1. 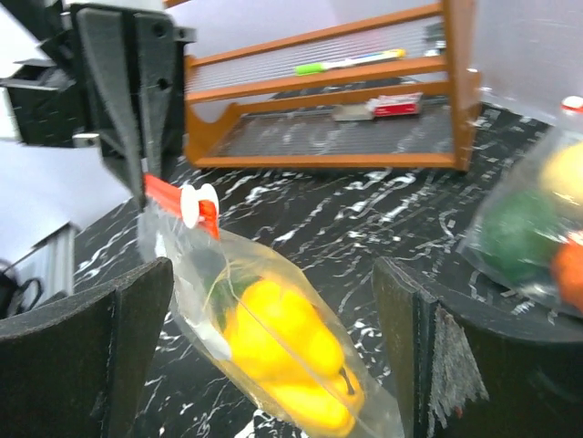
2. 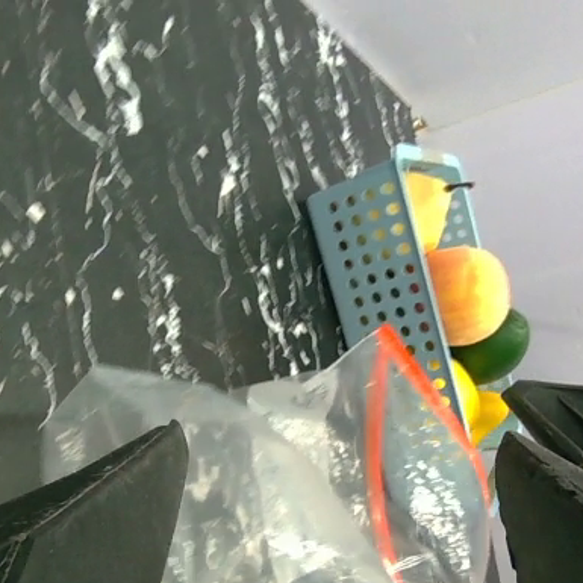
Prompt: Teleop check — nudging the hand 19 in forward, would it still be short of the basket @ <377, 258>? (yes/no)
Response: no

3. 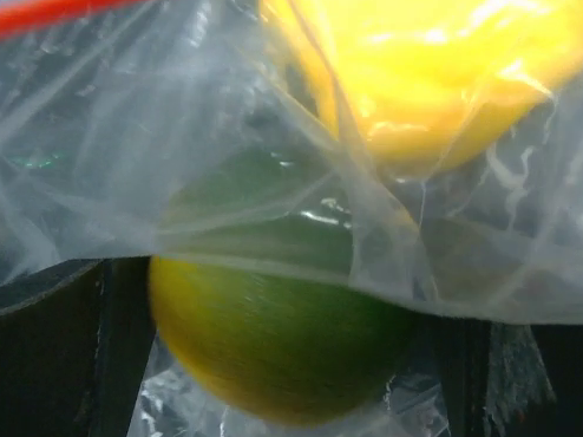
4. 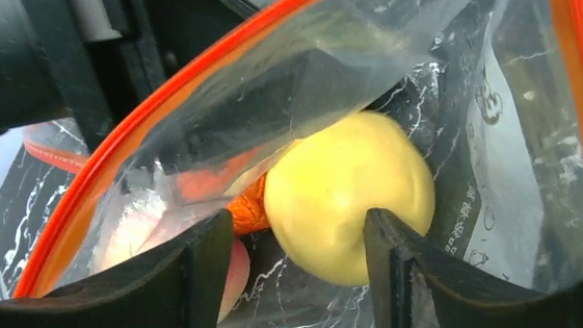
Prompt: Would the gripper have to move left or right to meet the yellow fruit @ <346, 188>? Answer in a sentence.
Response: The side of the gripper that the yellow fruit @ <346, 188> is on is the right.

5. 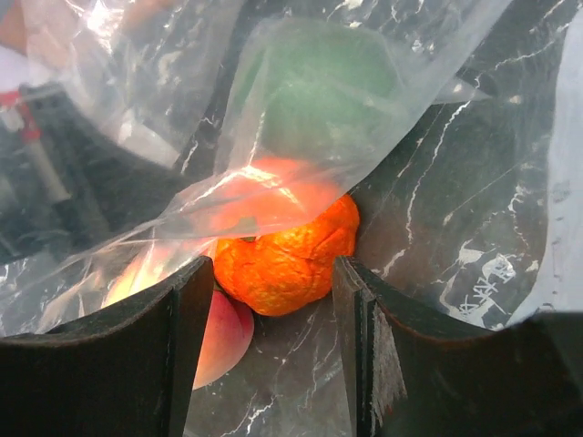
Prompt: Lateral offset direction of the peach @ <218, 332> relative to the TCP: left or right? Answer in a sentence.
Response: Relative to the gripper, the peach @ <218, 332> is on the left.

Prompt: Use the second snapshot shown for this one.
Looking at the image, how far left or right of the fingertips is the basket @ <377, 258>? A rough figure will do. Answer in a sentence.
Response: In the left-right direction, the basket @ <377, 258> is displaced from the claw by 1 in right.

